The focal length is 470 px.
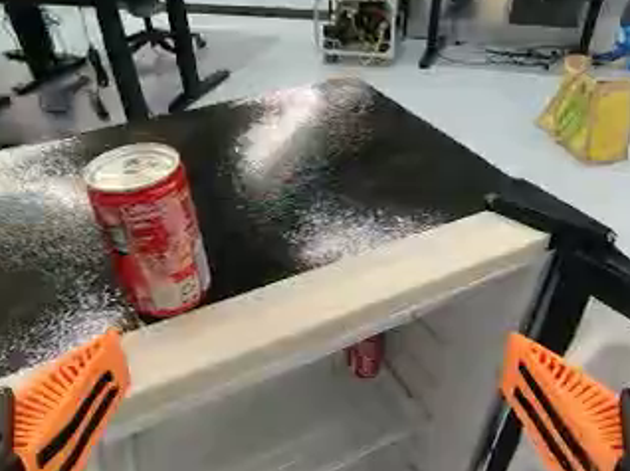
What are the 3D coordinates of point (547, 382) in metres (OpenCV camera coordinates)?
(0.073, 0.047, 0.148)

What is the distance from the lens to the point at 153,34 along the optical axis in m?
3.114

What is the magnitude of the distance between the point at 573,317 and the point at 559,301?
1.6 cm

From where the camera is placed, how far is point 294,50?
10.963 feet

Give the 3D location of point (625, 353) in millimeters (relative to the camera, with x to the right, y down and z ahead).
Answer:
(227, 87, 342)

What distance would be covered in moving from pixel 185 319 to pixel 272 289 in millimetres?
62

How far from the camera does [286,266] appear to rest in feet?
1.173

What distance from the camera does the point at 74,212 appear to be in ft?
1.372

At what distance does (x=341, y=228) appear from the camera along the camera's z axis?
1.287 ft

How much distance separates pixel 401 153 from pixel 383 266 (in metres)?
0.177

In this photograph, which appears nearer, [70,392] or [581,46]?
[70,392]

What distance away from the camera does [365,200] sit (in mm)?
421

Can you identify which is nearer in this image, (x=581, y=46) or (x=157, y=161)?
(x=157, y=161)

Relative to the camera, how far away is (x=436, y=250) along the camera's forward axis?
0.362m

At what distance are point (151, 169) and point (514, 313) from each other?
0.343m

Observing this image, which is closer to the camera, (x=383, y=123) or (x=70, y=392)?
(x=70, y=392)

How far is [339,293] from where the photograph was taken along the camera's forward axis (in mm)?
328

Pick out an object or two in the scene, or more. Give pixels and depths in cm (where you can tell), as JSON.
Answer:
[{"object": "fridge", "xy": [327, 293], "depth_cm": 32.9}, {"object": "red can", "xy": [363, 355]}]
